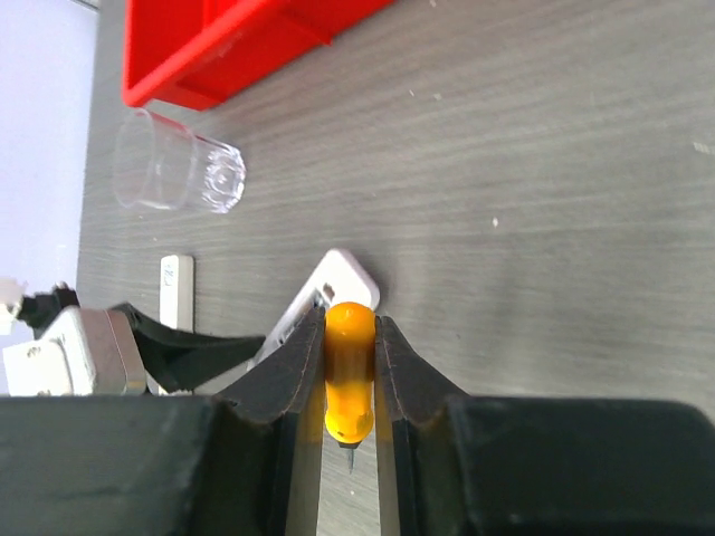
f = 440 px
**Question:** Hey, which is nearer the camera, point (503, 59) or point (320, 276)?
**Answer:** Going with point (503, 59).

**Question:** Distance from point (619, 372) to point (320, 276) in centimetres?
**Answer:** Just about 18.1 cm.

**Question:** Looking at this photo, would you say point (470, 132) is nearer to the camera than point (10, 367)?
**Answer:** no

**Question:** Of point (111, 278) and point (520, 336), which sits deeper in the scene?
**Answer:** The more distant is point (111, 278).

